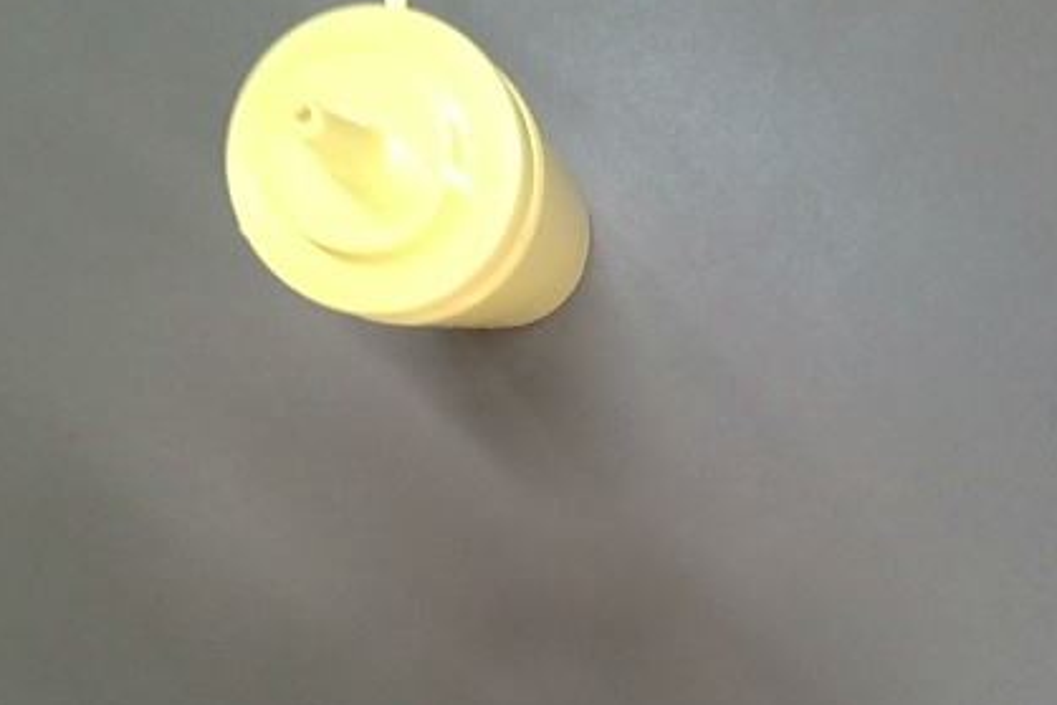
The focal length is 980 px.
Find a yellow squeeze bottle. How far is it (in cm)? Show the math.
Location: (398, 188)
Opposite edges: (227, 176), (479, 51)
Apparent size = √((479 - 227)² + (176 - 51)²) = 281 px
Physical size ≈ 5.6 cm
Depth = focal length · physical size / apparent size = 980 · 5.6 / 281 = 19.5 cm
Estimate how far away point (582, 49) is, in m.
0.346
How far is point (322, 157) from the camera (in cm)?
18.3
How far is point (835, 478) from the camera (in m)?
0.352
